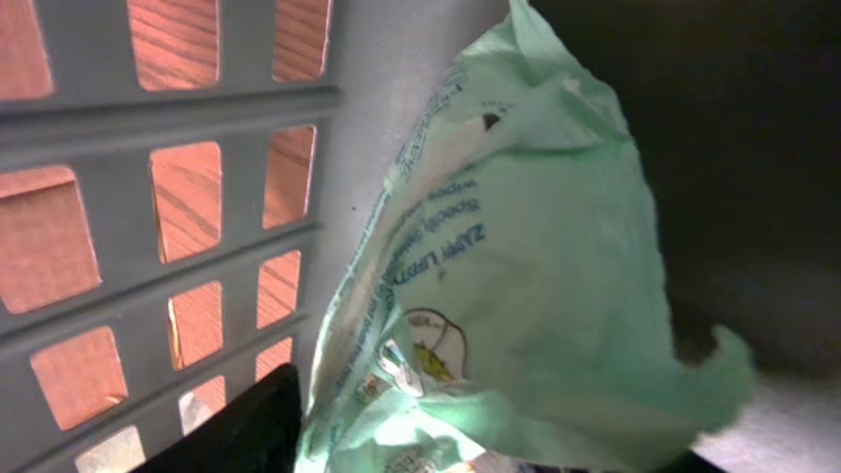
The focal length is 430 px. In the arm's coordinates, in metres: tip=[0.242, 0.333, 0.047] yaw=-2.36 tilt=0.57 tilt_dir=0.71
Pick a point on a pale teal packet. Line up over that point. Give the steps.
Pale teal packet: pixel (494, 348)
Spot straight below the gripper: (419, 388)
Error right in the image ≈ 0.023 m
Error up in the image ≈ 0.030 m
Image right, in the arm's axes = (cos(yaw), sin(yaw)) = (cos(-2.36), sin(-2.36)) = (-0.710, -0.704)
Image up, in the arm's axes = (-sin(yaw), cos(yaw)) = (0.704, -0.710)
Move = error right · image right + error up · image up = 0.023 · (-0.710, -0.704) + 0.030 · (0.704, -0.710) = (0.005, -0.037) m
Target = tip + move = (0.242, 0.333) + (0.005, -0.037) = (0.247, 0.296) m
Length of the move = √(0.005² + (-0.037)²) = 0.037 m
Lined up before moving (within 0.02 m)? 0.037 ≥ 0.02, so no
